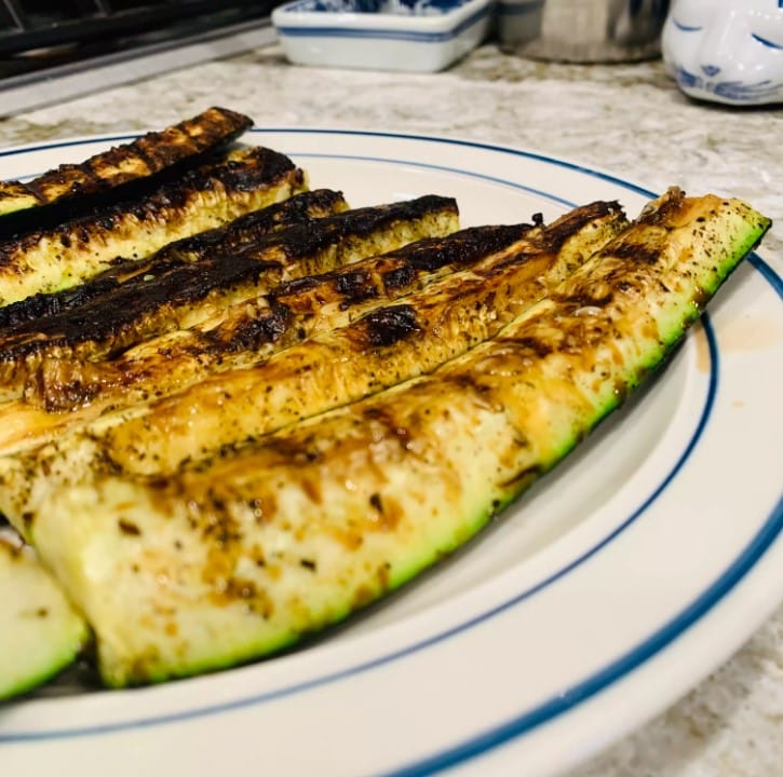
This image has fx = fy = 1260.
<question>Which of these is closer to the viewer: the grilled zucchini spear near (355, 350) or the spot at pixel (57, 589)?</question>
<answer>the spot at pixel (57, 589)</answer>
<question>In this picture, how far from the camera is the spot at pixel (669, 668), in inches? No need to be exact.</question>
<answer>8in</answer>
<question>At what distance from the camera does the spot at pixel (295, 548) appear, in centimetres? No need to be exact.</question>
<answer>22cm</answer>
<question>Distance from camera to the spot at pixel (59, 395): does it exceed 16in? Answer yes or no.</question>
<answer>no</answer>
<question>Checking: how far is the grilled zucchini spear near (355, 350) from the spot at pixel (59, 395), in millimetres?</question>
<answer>61mm</answer>
